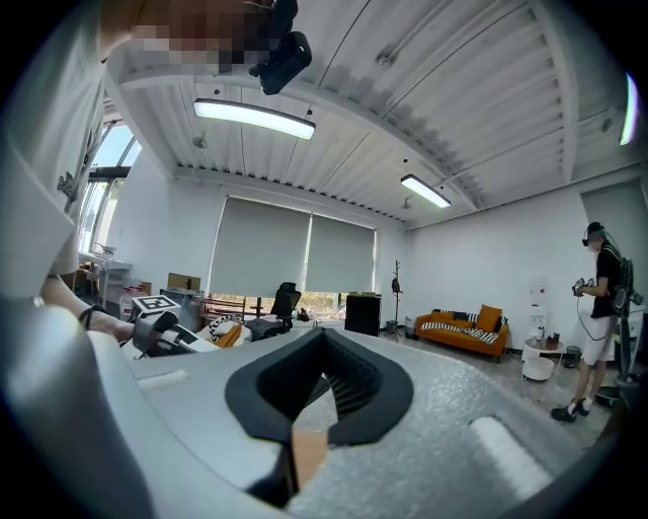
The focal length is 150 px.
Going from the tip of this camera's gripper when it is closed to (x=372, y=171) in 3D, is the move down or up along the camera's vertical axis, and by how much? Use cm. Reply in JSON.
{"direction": "up", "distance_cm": 130.8}

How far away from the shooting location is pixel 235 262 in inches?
97.09

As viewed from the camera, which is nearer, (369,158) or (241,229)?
(369,158)

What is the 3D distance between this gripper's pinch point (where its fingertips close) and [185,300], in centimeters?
234.6

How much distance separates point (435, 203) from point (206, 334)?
12.573 ft

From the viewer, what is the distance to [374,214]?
3415 mm

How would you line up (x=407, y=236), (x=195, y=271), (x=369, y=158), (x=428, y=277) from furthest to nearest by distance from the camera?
1. (x=407, y=236)
2. (x=428, y=277)
3. (x=195, y=271)
4. (x=369, y=158)

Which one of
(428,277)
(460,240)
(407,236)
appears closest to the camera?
(460,240)

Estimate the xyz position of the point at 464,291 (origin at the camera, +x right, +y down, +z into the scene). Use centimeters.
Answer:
(272.2, 72.1, 235.9)

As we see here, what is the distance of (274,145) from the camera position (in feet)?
5.637

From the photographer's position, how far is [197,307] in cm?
174.0

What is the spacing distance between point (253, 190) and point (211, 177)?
0.809 meters

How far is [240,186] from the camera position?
2.380 meters

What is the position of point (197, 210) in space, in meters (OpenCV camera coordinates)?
(-2.264, -0.788, 2.192)

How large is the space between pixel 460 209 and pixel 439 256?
1.115m

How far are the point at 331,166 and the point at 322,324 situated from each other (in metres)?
2.722

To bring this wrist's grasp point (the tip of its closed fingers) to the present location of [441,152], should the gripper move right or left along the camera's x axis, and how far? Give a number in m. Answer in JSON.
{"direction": "right", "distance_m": 1.466}

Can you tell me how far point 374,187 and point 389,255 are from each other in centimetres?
179.2

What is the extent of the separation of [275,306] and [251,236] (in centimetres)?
132.0

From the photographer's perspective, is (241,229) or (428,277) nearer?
(241,229)

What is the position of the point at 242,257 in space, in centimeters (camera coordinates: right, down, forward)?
(-148.0, 5.6, 252.4)

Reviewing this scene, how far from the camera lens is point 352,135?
58.59 inches

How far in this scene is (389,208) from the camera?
3176 mm

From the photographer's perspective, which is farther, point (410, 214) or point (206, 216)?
point (410, 214)

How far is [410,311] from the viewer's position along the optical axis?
3.422m

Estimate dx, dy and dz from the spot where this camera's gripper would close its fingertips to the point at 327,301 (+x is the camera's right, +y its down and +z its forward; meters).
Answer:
(0.044, 0.921, 2.998)

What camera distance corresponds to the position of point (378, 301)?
5.222 ft
